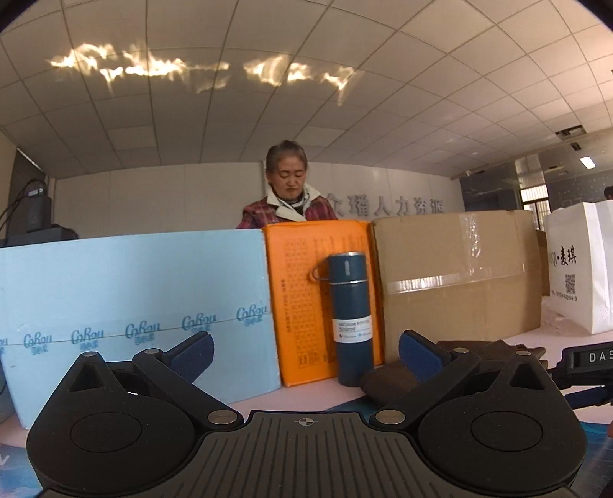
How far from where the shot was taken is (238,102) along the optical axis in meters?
2.562

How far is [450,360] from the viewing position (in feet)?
0.317

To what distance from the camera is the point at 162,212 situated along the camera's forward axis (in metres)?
3.694

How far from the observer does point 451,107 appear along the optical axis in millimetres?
2816

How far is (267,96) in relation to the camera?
254.7 cm

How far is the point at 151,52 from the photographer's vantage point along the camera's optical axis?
4.936ft

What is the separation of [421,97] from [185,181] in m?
3.393

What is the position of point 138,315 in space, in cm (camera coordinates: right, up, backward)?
(-24.2, -7.3, -35.3)

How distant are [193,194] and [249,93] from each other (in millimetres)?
1940

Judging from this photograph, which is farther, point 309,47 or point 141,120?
point 141,120

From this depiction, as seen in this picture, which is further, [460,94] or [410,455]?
[460,94]

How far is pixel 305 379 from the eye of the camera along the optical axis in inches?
19.16

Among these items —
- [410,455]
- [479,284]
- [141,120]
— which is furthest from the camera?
[141,120]

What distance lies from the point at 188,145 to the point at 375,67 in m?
2.515

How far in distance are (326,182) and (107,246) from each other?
178.16 inches

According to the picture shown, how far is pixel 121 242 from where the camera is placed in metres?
0.348

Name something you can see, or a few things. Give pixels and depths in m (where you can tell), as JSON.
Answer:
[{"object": "light blue box", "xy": [130, 314], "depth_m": 0.346}, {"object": "blue vacuum bottle", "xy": [351, 318], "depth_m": 0.452}, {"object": "white bag", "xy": [579, 268]}, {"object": "taped cardboard box", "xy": [460, 284], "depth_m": 0.516}, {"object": "orange box", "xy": [299, 299], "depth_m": 0.496}, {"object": "woman", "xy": [287, 192], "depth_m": 1.168}]

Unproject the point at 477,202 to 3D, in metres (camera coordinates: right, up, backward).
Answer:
(3.727, 1.340, -5.393)
